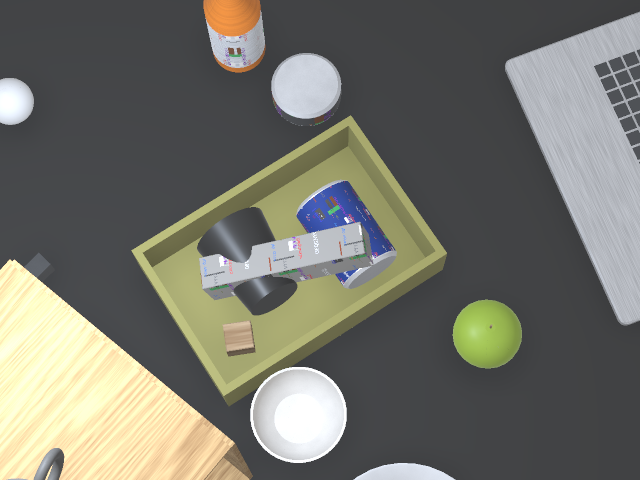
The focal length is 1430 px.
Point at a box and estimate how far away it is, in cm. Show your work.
Location: (290, 259)
Endpoints: (201, 279), (369, 242)
Apparent size = sqrt((369 - 201)**2 + (279 - 242)**2) = 172 px
True size ~ 19.6 cm
Distance from the camera = focal length * true size / apparent size = 1430 * 19.6 / 172 = 163.0 cm
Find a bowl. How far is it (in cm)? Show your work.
Location: (298, 414)
Endpoints: (250, 415), (346, 415)
Apparent size = 346 - 250 = 96 px
True size ~ 10.9 cm
Distance from the camera = focal length * true size / apparent size = 1430 * 10.9 / 96 = 162.4 cm
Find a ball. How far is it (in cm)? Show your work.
Location: (15, 101)
Endpoints: (17, 79), (17, 123)
Apparent size = 123 - 79 = 44 px
True size ~ 5.3 cm
Distance from the camera = focal length * true size / apparent size = 1430 * 5.3 / 44 = 172.2 cm
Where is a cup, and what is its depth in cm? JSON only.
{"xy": [238, 249], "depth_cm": 161.4}
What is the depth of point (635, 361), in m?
1.664
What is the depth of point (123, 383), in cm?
136.9
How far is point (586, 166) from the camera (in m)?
1.716
